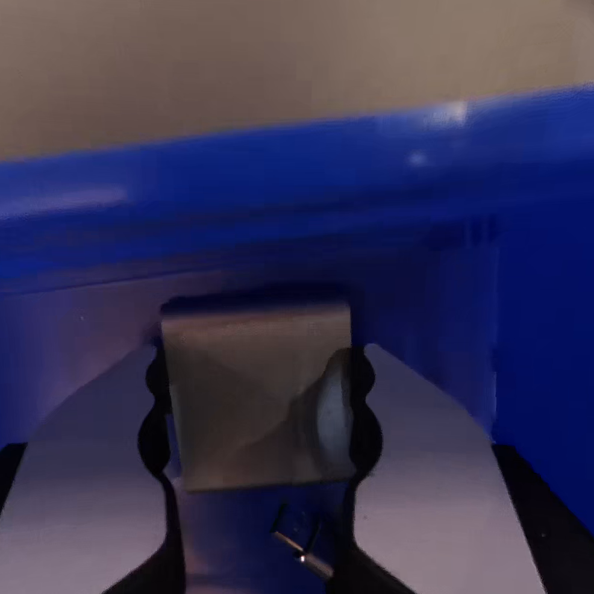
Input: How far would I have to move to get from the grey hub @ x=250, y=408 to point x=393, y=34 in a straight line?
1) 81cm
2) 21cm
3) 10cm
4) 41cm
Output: 3) 10cm
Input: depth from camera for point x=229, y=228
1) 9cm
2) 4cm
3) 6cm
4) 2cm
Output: 3) 6cm
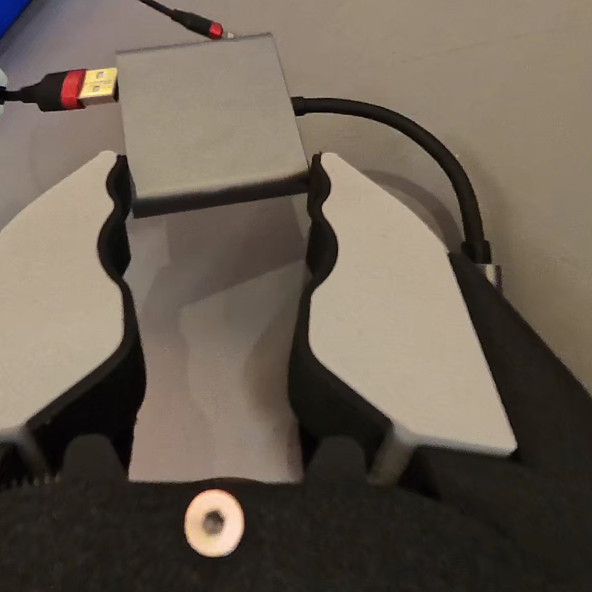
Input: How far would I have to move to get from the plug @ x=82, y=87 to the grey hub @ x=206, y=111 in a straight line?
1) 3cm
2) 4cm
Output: 2) 4cm
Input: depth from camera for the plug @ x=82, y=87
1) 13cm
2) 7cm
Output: 1) 13cm
